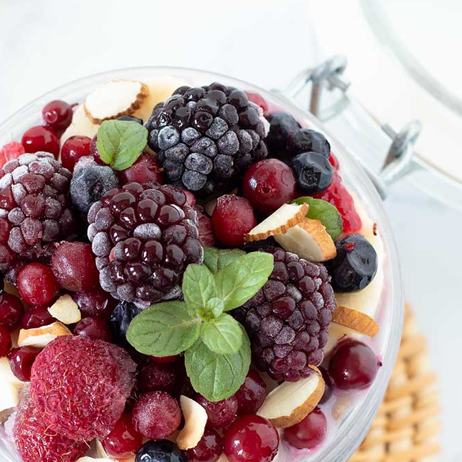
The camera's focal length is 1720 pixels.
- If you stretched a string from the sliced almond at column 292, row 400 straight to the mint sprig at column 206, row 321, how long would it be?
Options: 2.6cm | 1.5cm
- 2.6cm
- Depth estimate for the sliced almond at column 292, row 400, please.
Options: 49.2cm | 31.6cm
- 31.6cm
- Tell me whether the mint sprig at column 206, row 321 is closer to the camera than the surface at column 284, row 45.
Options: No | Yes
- Yes
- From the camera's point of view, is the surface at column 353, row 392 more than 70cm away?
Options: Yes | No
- No
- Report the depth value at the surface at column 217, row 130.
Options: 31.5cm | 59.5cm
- 31.5cm
